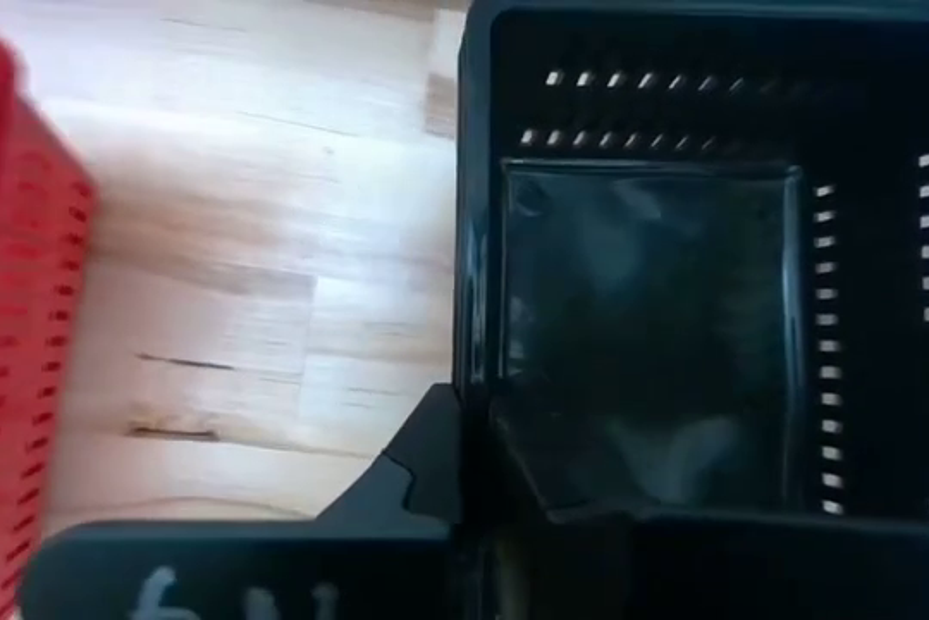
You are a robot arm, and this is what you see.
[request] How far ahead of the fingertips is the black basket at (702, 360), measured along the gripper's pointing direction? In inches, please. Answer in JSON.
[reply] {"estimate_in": 2.0}
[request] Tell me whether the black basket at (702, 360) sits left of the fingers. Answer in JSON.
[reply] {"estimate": false}
